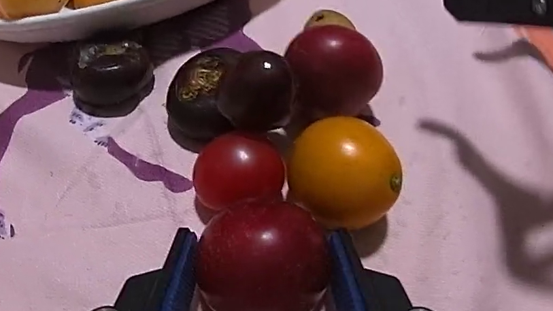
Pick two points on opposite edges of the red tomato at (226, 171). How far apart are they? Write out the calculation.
Real size ≈ 3.1 cm
Edge pixels: (192, 179), (283, 159)
Size in pixels = √((283 − 192)² + (179 − 159)²) = 93 px
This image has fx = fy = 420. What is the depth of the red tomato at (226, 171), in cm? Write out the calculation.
Distance = focal length × real size ÷ size in pixels = 420 × 3.1 ÷ 93 = 14.0 cm
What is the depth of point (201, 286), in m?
0.110
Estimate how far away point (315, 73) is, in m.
0.151
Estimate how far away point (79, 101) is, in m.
0.188
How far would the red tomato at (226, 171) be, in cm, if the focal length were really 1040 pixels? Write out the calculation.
Distance = focal length × real size ÷ size in pixels = 1040 × 3.1 ÷ 93 = 34.7 cm
